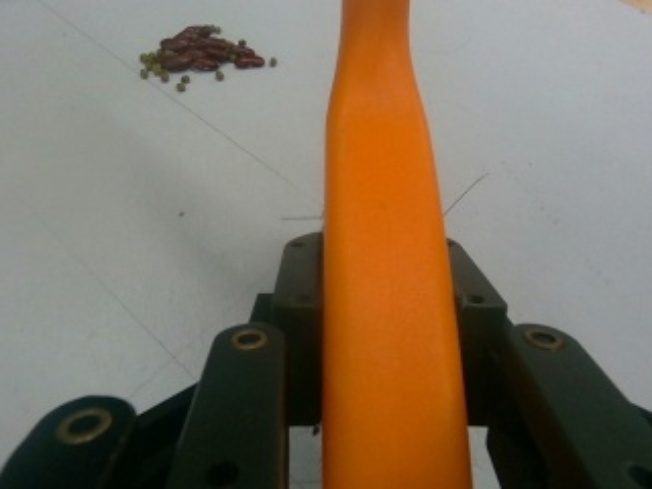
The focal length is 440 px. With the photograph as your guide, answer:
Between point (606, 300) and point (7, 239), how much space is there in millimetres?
261

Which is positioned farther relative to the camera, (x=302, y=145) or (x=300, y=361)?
(x=302, y=145)

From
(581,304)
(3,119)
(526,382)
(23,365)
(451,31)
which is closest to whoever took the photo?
(526,382)

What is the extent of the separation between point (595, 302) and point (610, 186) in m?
0.073

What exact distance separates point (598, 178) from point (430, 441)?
0.217 metres

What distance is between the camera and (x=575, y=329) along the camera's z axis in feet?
0.601

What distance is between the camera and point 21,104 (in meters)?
0.234

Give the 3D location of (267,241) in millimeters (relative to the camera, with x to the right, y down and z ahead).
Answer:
(-26, -1, 198)

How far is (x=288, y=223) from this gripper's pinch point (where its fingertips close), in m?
0.097

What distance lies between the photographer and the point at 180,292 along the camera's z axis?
18.2 centimetres

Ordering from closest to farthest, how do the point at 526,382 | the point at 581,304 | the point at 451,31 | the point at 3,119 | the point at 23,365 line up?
the point at 526,382 < the point at 23,365 < the point at 581,304 < the point at 3,119 < the point at 451,31

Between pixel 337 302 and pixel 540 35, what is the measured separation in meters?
0.305

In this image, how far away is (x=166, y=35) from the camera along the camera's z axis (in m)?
0.273

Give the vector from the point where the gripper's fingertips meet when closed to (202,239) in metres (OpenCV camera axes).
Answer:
(-0.064, -0.009, 0.084)

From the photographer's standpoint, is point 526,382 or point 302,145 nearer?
point 526,382

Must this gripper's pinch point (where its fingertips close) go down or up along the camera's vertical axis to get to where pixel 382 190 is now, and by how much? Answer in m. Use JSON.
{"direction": "up", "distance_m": 0.017}

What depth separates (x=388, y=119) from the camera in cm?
9.6

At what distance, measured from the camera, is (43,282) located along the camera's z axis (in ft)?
0.595

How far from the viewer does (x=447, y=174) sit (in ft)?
0.741

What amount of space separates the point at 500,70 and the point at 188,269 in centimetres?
22.3

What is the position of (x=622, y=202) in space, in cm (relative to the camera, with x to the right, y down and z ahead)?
(15.0, -2.1, 22.2)

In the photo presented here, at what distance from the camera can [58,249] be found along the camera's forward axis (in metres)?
0.190

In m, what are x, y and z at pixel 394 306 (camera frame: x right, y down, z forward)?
(0.012, 0.011, 0.076)

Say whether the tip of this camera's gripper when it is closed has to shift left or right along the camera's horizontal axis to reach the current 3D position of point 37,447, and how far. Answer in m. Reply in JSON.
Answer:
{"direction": "left", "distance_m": 0.045}

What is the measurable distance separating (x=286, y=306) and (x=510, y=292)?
0.467 feet

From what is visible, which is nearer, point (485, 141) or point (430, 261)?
point (430, 261)

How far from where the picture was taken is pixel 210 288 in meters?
0.184
